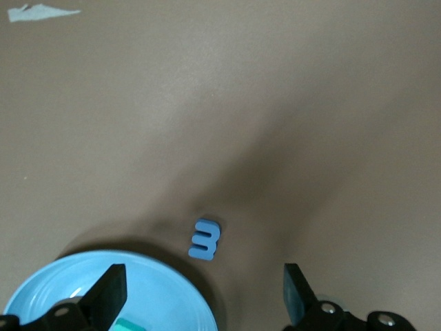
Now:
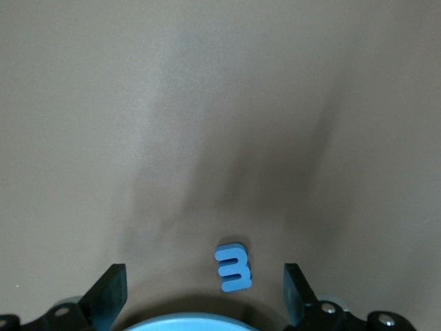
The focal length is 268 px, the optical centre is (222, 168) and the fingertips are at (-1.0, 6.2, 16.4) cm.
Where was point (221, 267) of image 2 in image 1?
[195, 236]
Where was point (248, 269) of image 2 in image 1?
[215, 246]
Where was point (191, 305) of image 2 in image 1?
[158, 254]
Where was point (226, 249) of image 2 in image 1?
[206, 223]
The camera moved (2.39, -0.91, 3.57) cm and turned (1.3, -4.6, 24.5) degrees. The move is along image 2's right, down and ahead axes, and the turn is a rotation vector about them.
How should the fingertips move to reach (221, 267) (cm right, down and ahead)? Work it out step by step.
Match in image 1: (195, 236)
Lens distortion: small
Corrected for the turn = (195, 236) rotated by (-1.3, 4.6, -24.5) degrees = (248, 243)
Shift in x = 248 - 221 = 27 px
Pixels from centre = 248 - 222 = 26 px
Depth = (focal length × move right - pixels from centre × move ahead) / shift = (268 × 2.39 - 26 × 3.57) / 27 = (640.52 - 92.82) / 27 = 547.7 / 27 = 20.3 cm
Right of the camera = (x - centre x) × depth / focal length = (221 - 222) × 20.3 / 268 = -0.1 cm
Down from the camera = (y - centre y) × depth / focal length = (267 - 168) × 20.3 / 268 = 7.5 cm
Offset = (right, down, depth) - fingertips = (-0.1, 7.5, 20.3) - (-1.0, 6.2, 16.4) = (0.9, 1.3, 3.9) cm
Between the fingers? no
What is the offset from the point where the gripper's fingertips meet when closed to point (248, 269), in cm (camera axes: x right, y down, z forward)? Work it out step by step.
Match in image 1: (215, 246)
Lens distortion: small
Corrected for the turn = (215, 246) rotated by (-1.3, 4.6, -24.5) degrees = (271, 244)
Shift in y = 244 - 269 = -25 px
Pixels from centre = 244 - 168 = 76 px
Depth = (focal length × move down - pixels from centre × move ahead) / shift = (268 × (-0.91) - 76 × 3.57) / (-25) = (-243.88 - 271.32) / (-25) = -515.2 / (-25) = 20.6 cm
Right of the camera = (x - centre x) × depth / focal length = (248 - 222) × 20.6 / 268 = 2.0 cm
Down from the camera = (y - centre y) × depth / focal length = (269 - 168) × 20.6 / 268 = 7.8 cm
Offset = (right, down, depth) - fingertips = (2.0, 7.8, 20.6) - (-1.0, 6.2, 16.4) = (3.0, 1.6, 4.2) cm
Between the fingers? no
